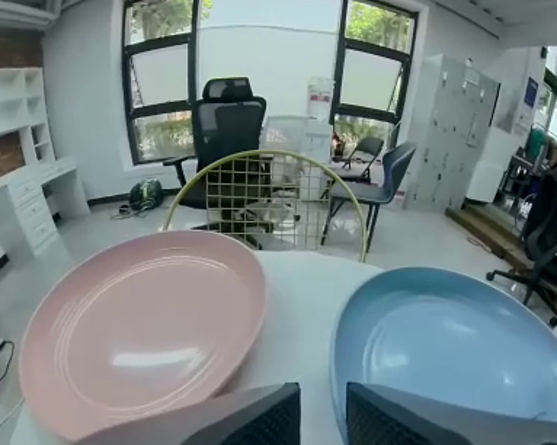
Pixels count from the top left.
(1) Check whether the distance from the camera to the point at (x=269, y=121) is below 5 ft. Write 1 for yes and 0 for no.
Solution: 0
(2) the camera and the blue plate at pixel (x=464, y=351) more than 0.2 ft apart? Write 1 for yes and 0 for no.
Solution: 1
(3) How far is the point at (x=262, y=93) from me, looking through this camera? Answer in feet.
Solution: Along the camera's viewing axis, the point at (x=262, y=93) is 8.5 ft out.
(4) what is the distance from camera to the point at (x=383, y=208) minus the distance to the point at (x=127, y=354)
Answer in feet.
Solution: The additional distance from the camera to the point at (x=383, y=208), beyond the point at (x=127, y=354), is 7.2 ft.
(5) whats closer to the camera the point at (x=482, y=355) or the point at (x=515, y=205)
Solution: Between the point at (x=482, y=355) and the point at (x=515, y=205), the one that comes first in depth is the point at (x=482, y=355).
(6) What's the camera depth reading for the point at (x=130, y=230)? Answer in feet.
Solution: The camera sees the point at (x=130, y=230) at a depth of 6.4 ft.
